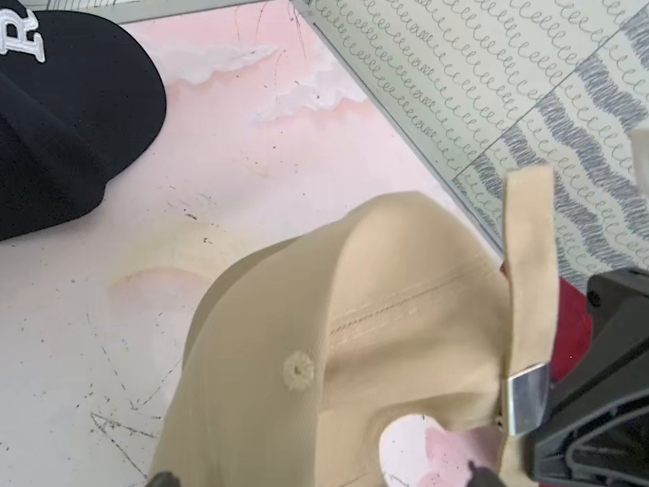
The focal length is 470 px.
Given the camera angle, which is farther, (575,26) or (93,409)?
(575,26)

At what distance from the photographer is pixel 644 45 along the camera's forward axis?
48.5 cm

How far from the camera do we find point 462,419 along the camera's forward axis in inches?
6.39

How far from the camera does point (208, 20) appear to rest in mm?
511

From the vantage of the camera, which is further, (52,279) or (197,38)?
(197,38)

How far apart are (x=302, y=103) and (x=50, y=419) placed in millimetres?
373

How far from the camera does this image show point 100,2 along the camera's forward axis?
460mm

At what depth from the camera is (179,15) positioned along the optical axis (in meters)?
0.508

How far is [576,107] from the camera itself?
54.8 centimetres

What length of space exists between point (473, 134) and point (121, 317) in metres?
0.499

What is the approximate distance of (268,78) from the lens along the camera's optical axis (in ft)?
1.696

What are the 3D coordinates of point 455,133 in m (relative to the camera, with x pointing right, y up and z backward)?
(0.182, 0.144, -0.653)

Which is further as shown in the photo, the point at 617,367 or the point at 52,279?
the point at 52,279

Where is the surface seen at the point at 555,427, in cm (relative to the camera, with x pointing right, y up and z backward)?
(7.7, -5.7, -15.9)

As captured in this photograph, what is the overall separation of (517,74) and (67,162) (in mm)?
503

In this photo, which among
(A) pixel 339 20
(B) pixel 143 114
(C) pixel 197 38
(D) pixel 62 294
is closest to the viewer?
(D) pixel 62 294

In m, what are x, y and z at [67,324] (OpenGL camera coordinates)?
(-0.163, -0.048, -0.302)

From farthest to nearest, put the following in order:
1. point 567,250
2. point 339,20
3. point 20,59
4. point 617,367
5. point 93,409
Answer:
point 339,20, point 567,250, point 20,59, point 93,409, point 617,367

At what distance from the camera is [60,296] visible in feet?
1.008

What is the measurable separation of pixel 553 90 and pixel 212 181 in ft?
1.352

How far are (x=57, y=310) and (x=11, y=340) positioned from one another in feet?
0.095

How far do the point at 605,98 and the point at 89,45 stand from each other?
1.736ft

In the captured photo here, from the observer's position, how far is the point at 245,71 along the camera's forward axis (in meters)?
0.503
